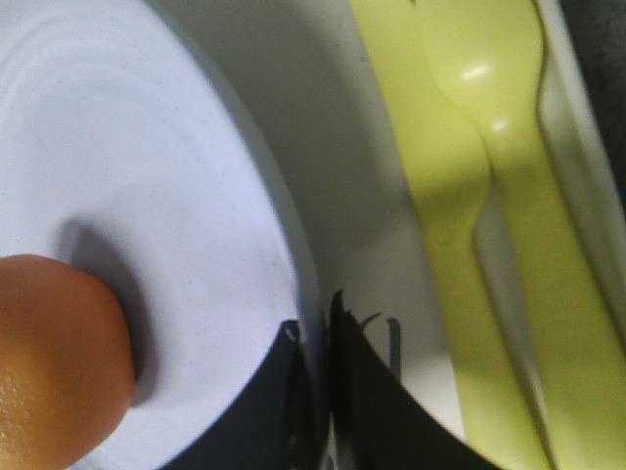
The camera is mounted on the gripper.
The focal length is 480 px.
Looking at the surface at <579, 108> and the surface at <150, 407>, the camera sits closer to the surface at <579, 108>.
The camera's distance to the surface at <182, 108> comes out to 135 mm.
The surface at <24, 243> appears at a camera distance of 190 mm.
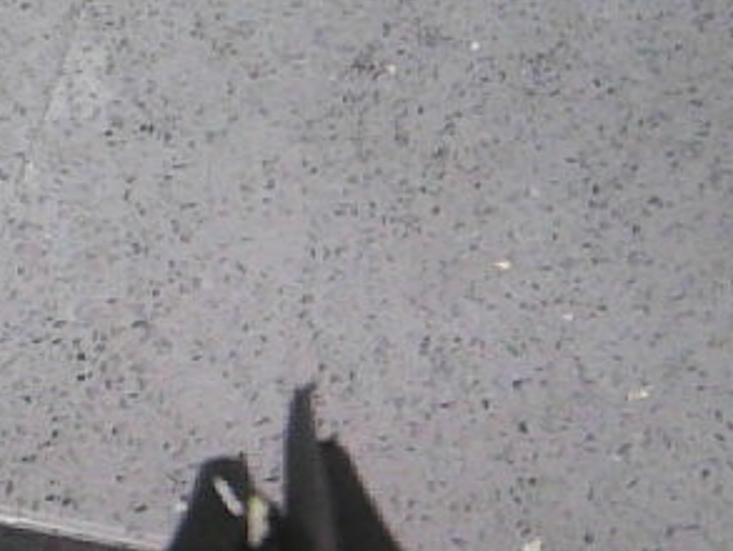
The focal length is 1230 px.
Looking at the surface at <53, 432> and the surface at <411, 166>, the camera sits closer to the surface at <53, 432>.
The camera's distance to the surface at <116, 254> comes out to 309 mm.
The surface at <53, 256> appears at a camera distance of 307 mm.
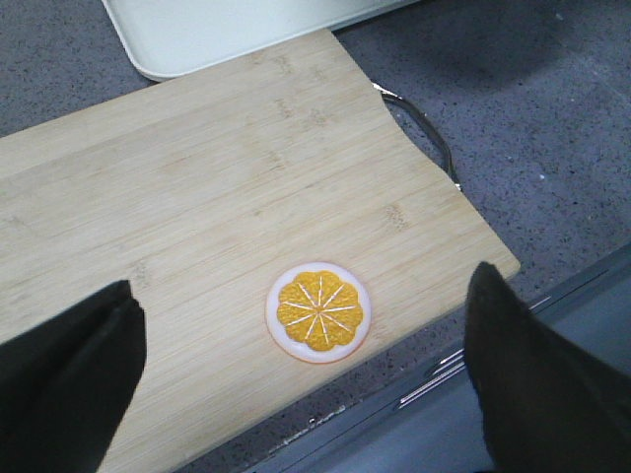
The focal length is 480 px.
Looking at the surface at <322, 46> and the surface at <225, 244>, the camera sits closer to the surface at <225, 244>.
The camera's distance to the surface at <69, 54> comes out to 389 mm.
The surface at <581, 150> appears at a camera distance of 351 mm.
